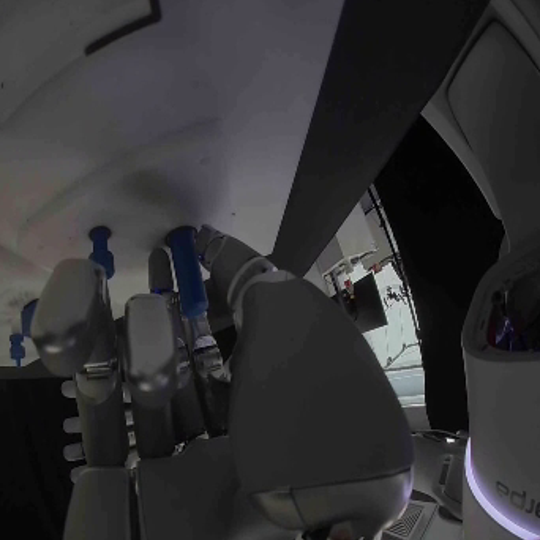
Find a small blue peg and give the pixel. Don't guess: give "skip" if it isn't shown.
x=185, y=269
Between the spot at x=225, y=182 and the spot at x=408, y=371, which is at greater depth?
The spot at x=408, y=371
